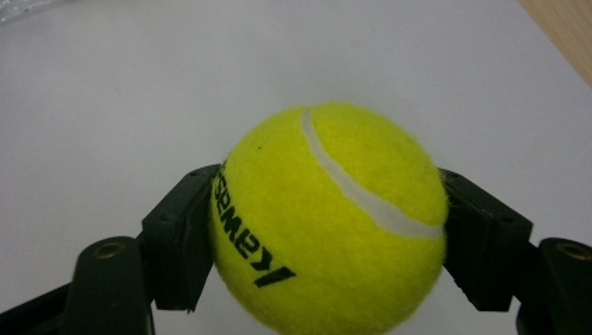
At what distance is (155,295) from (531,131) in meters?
0.26

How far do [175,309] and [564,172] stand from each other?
0.26 metres

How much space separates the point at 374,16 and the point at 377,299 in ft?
0.71

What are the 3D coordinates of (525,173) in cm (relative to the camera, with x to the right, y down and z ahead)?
(15.9, 0.5, 20.8)

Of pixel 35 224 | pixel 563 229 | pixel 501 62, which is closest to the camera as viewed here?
pixel 35 224

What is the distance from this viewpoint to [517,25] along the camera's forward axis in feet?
0.78

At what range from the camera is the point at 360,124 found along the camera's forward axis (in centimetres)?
7.3

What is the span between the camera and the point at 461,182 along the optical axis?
8.6 cm

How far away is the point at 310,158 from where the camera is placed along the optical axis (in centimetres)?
6.7

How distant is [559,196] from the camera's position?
207mm

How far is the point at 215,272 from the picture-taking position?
0.17 meters

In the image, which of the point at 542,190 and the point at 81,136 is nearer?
the point at 81,136

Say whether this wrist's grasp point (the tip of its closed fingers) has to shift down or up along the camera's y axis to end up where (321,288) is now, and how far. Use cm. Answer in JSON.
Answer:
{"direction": "down", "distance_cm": 1.8}

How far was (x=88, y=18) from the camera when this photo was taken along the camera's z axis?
20.0 centimetres

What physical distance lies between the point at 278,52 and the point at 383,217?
17.4cm

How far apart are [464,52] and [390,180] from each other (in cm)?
21.1

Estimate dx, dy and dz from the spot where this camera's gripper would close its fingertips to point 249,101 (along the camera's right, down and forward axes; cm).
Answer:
(-3.9, -5.0, 8.6)

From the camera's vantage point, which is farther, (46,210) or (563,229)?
(563,229)

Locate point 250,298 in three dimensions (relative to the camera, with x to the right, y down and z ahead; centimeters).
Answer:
(-1.0, 3.0, 7.0)

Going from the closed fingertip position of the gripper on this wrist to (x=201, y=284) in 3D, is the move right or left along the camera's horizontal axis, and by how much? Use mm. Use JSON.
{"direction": "left", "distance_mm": 33}

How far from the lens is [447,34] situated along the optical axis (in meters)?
0.23

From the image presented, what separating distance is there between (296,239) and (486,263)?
45mm

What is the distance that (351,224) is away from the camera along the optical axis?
0.06 metres

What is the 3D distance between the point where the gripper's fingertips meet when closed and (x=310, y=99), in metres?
0.10

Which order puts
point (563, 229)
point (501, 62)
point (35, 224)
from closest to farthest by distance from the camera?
point (35, 224) < point (563, 229) < point (501, 62)

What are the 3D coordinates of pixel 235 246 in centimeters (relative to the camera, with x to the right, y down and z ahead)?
(-1.4, 1.8, 7.1)
